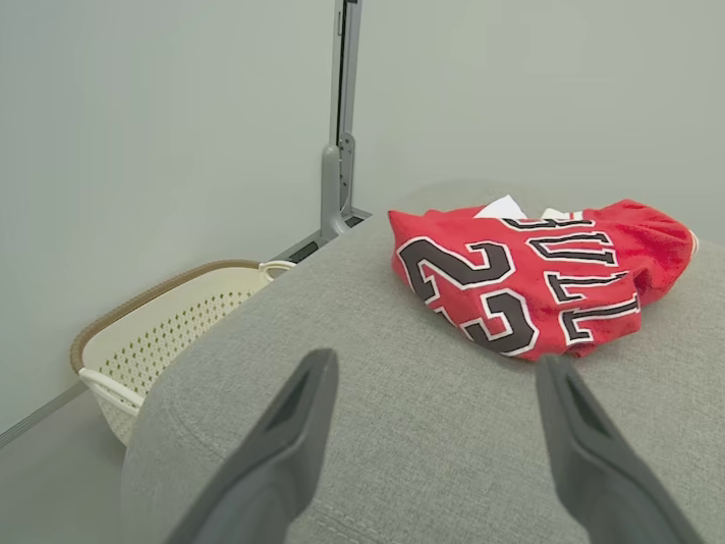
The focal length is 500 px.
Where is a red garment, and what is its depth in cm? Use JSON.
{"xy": [541, 283], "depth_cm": 30.9}
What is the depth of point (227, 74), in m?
0.643
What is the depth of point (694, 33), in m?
0.731
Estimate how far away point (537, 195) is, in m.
0.580
